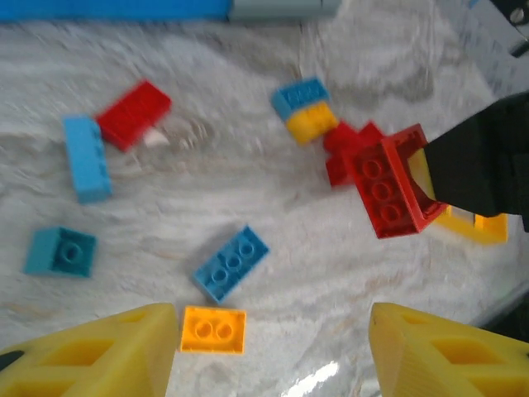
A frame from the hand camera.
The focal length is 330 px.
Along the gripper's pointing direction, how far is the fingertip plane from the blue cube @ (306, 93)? 31.4 cm
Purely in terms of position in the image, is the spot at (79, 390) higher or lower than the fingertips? lower
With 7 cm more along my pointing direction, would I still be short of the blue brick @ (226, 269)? yes
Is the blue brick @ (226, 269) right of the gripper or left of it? left
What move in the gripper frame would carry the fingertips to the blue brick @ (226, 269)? 3.7 cm left, then 9.5 cm down, then 14.7 cm forward
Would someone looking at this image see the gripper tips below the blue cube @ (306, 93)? yes
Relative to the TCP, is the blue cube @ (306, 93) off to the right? yes
